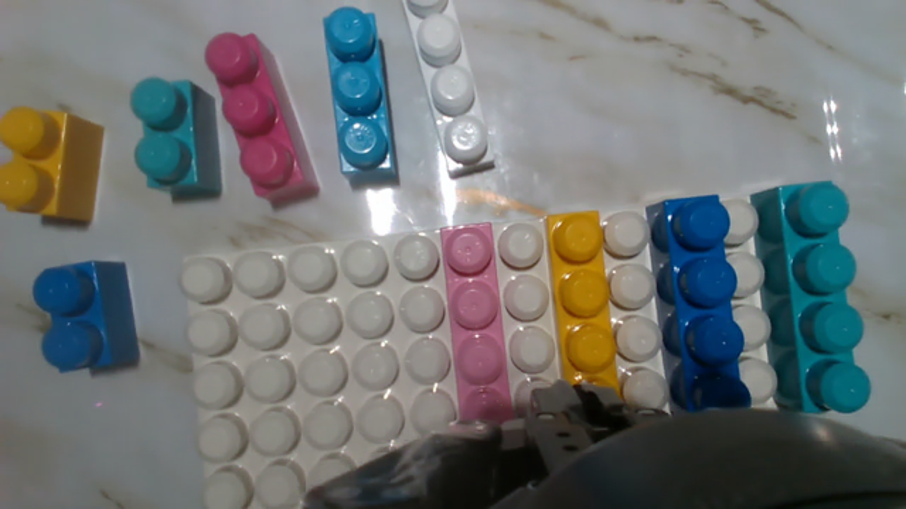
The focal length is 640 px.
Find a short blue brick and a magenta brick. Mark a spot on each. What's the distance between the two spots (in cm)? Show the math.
Short blue brick: pixel (79, 290), depth ~ 36.8 cm
Magenta brick: pixel (470, 266), depth ~ 37.0 cm
Gap in the image plane ~ 22.4 cm
Depth gap = 37.0 - 36.8 = 0.2 cm
Total distance = sqrt(gap in the image plane**2 + depth gap**2) = sqrt(22.4**2 + 0.2**2) = 22.4 cm
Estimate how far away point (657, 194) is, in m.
0.422
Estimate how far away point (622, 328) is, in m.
0.388
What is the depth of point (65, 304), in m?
0.367
